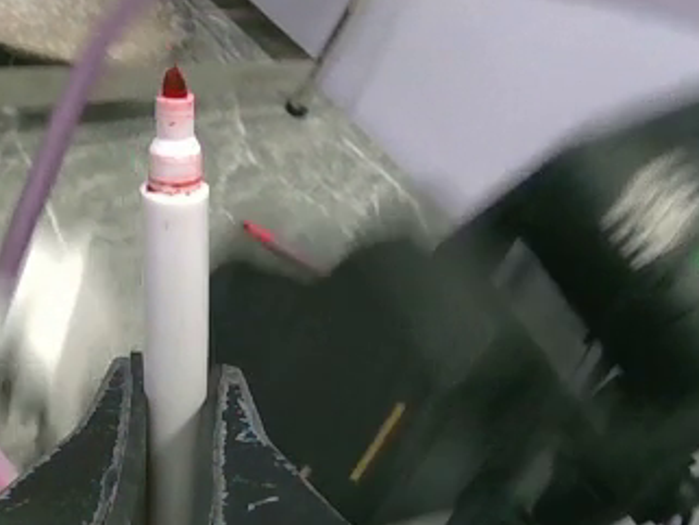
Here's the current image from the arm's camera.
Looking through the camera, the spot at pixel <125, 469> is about 9.3 centimeters away.
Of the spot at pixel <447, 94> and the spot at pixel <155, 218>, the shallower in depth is the spot at pixel <155, 218>.
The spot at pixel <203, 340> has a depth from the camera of 11.8 centimeters.
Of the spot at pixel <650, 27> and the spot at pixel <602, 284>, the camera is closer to the spot at pixel <602, 284>.
